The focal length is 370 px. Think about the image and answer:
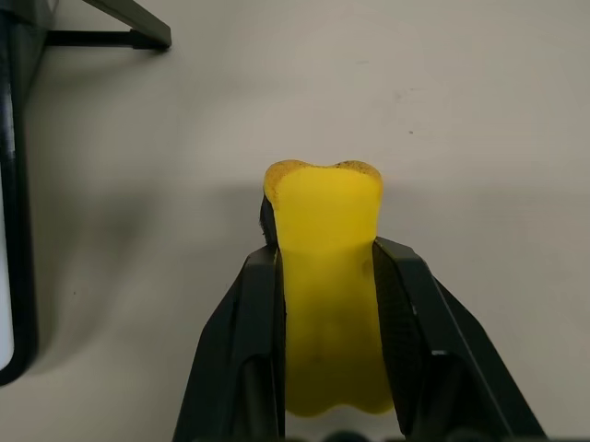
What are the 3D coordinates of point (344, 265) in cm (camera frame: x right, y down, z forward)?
(1.4, 1.2, 9.5)

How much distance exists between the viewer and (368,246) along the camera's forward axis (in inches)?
3.85

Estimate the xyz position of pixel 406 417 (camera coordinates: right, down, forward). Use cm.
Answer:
(2.3, 3.9, 7.0)

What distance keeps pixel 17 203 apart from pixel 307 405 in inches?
3.26

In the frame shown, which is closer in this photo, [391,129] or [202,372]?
[202,372]

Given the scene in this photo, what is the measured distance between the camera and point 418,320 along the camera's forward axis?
0.213ft

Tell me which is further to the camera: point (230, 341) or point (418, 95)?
point (418, 95)

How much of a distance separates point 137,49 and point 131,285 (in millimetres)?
96

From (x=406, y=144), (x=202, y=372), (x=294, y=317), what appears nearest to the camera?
(x=202, y=372)

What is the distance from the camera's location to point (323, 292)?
0.092 metres

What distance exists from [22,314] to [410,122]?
0.139 meters

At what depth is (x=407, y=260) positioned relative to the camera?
80 millimetres

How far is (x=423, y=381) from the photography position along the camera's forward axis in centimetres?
6.4

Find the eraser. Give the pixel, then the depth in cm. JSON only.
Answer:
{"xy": [324, 198], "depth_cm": 9.6}

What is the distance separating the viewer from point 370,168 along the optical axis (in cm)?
10.2

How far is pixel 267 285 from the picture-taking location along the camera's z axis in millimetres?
74

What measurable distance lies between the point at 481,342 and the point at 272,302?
1.49 inches

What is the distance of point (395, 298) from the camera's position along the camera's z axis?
7.7 cm
